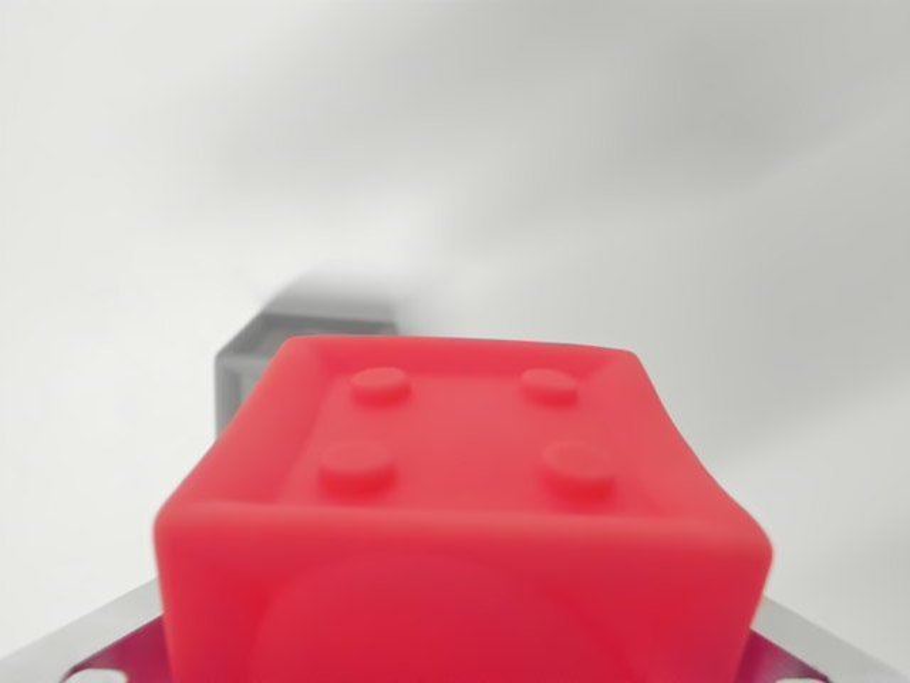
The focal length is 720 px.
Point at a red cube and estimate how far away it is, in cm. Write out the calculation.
Location: (415, 511)
Opposite edges: (162, 510), (741, 510)
Apparent size = 741 - 162 = 579 px
Physical size ≈ 5.5 cm
Distance from the camera = focal length × physical size / apparent size = 720 × 5.5 / 579 = 6.8 cm
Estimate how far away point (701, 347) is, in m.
0.287
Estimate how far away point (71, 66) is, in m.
0.258
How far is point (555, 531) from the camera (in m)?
0.066
